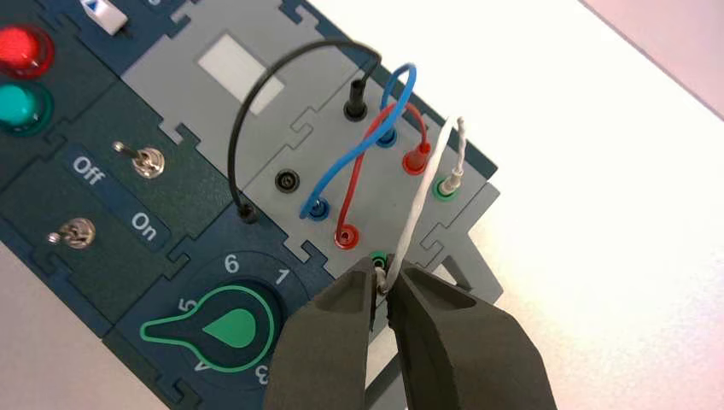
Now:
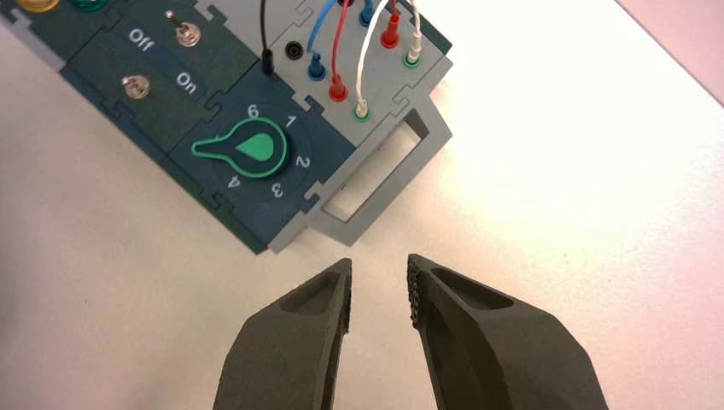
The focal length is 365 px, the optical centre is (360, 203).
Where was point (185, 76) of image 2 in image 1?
[143, 217]
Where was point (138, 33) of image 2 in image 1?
[85, 162]
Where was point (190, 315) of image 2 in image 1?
out of view
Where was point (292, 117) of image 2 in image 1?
[284, 270]
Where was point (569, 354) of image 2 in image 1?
on the gripper
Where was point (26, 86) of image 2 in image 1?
out of view
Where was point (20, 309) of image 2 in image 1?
out of view
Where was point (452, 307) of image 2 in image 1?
on the gripper
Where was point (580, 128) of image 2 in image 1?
[650, 242]
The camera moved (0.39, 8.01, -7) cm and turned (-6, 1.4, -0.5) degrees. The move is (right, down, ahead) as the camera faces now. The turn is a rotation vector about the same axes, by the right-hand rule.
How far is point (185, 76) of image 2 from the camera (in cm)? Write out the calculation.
Same point in image 1: (143, 217)
Lens distortion: small
With the camera's turn undone = (143, 217) rotated by (6, -1.4, 0.5) degrees = (130, 177)
Parallax in y = 177 - 76 = 101 px
Pixels from centre = 177 - 203 = -26 px
Depth = (focal length * move down - pixels from centre * move ahead) / parallax = (365 * 8.01 - (-26) * (-7)) / 101 = (2923.65 - 182) / 101 = 2741.65 / 101 = 27.1 cm
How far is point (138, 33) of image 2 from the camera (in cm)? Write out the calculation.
Same point in image 1: (85, 162)
Lens distortion: small
With the camera's turn undone = (85, 162) rotated by (6, -1.4, 0.5) degrees = (66, 119)
Parallax in y = 119 - 33 = 86 px
Pixels from centre = 119 - 203 = -84 px
Depth = (focal length * move down - pixels from centre * move ahead) / parallax = (365 * 8.01 - (-84) * (-7)) / 86 = (2923.65 - 588) / 86 = 2335.65 / 86 = 27.2 cm
